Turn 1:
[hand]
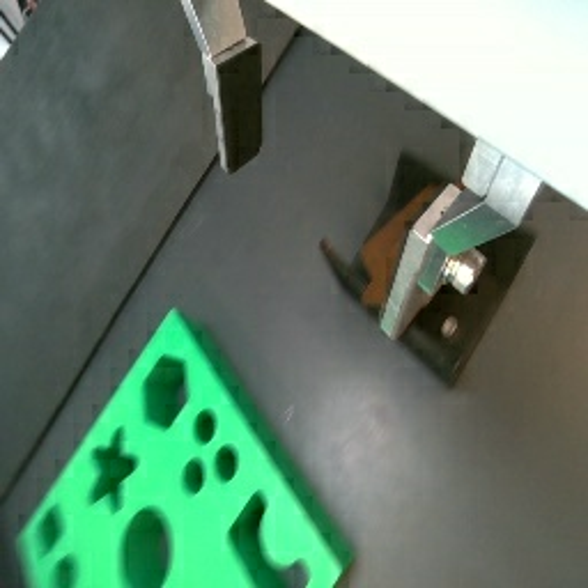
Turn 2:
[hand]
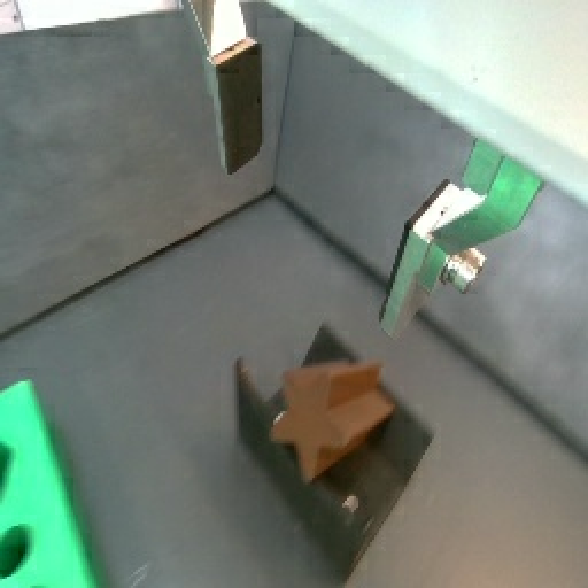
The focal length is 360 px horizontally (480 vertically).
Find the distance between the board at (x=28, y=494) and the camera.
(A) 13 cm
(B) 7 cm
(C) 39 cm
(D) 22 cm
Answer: D
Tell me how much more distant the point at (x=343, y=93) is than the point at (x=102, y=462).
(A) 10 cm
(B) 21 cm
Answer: B
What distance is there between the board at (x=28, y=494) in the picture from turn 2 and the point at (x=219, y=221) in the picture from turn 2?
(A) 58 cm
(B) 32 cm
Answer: B
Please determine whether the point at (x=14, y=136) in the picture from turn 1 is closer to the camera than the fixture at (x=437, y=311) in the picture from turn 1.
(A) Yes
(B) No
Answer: B
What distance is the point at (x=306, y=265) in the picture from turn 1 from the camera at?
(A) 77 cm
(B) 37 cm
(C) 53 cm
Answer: B
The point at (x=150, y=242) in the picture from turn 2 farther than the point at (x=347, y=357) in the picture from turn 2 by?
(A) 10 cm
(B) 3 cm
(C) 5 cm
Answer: A
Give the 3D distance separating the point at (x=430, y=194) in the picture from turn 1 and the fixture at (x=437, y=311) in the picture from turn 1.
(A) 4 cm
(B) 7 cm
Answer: B
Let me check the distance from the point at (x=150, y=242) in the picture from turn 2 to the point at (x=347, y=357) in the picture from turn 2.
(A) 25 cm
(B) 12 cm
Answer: A
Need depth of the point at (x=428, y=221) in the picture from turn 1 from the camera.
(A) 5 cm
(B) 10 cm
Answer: B
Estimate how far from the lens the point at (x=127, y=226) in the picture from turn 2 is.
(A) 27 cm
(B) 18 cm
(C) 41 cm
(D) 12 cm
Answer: C
